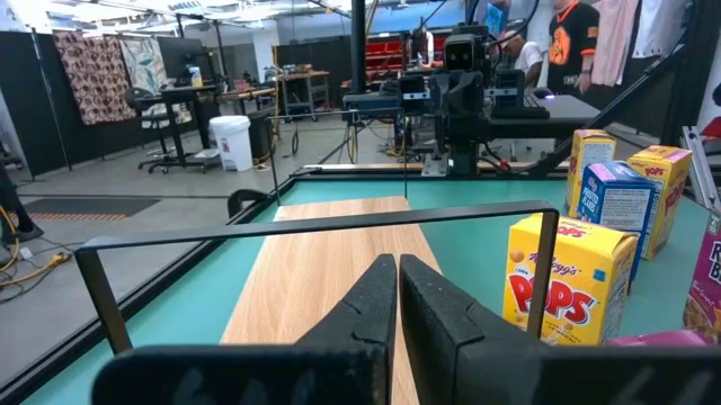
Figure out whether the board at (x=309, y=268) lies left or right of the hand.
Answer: That's left.
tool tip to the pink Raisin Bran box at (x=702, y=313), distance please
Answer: Close to 31.0 centimeters.
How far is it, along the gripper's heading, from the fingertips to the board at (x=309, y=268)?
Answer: 23.5 centimeters from the fingertips.
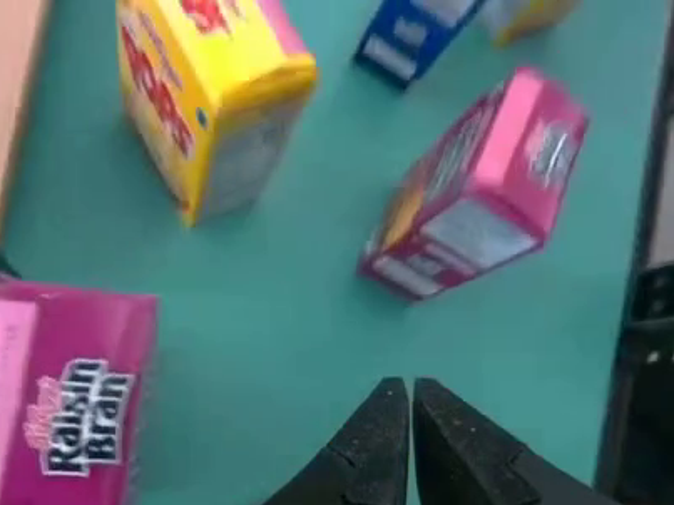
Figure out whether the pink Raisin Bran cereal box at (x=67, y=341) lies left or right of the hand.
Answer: That's left.
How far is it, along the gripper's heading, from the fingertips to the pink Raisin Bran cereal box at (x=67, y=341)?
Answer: 3.5 centimeters from the fingertips.
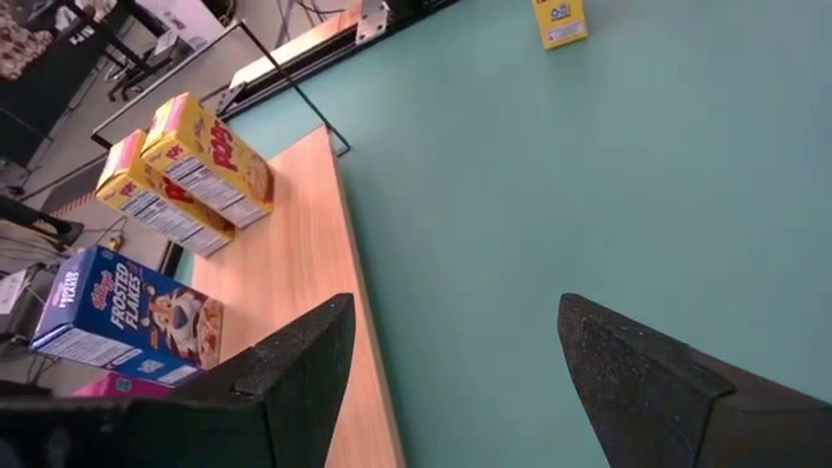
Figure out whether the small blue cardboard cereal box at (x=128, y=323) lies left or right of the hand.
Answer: That's left.
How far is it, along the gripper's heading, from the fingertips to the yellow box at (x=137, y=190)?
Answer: 26.9 centimeters from the fingertips.
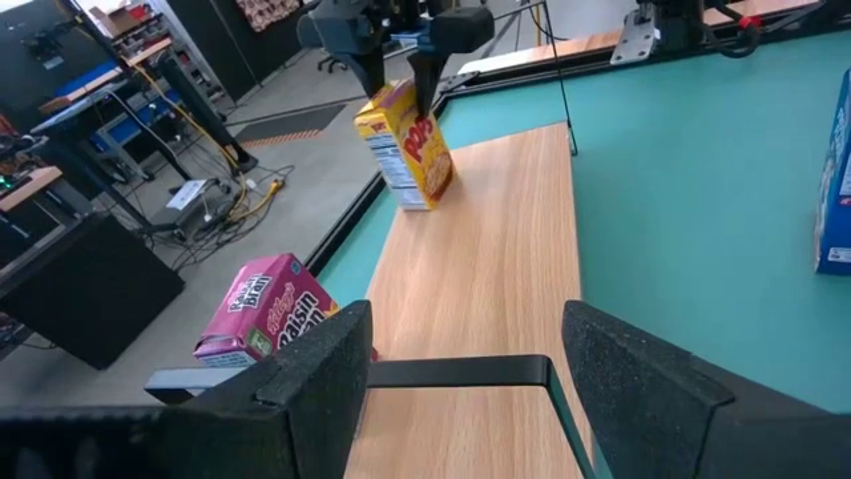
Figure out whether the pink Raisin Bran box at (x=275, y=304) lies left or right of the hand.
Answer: That's left.
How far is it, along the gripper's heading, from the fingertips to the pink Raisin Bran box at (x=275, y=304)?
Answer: 13.3 centimeters from the fingertips.
